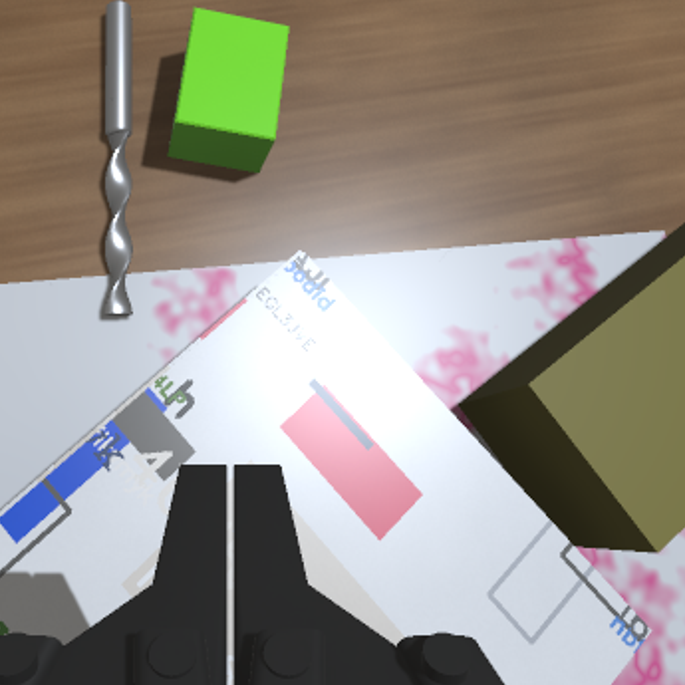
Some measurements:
1. Teleop check — nudging the hand 11 centimetres forward, would it still be short of the block at (680, 370)?
a) Yes
b) No
b
2. Work out how far the gripper fingertips are from the drill bit at (118, 141).
a) 14.0 centimetres
b) 5.1 centimetres
c) 8.5 centimetres
a
3. Project the fingertip-to-block at (229, 90) vector onto the approach axis: how long is it?
a) 3.4 centimetres
b) 13.4 centimetres
c) 6.8 centimetres
d) 1.7 centimetres
b
4. Would the hand remain short of the spot at pixel (564, 590) following a 3.3 centimetres forward move along its axis?
a) Yes
b) No
a
5. left/right + up/down from the gripper's centerline to the block at (229, 90)
0.0 centimetres to the left, then 1.3 centimetres up
6. Where does the spot at pixel (564, 590) lie vertically with respect to the gripper's line of approach, according to the wrist camera?
a) 7.9 centimetres down
b) 7.9 centimetres up
a
7. left or right of the gripper, the block at (680, 370)?
a) right
b) left
a
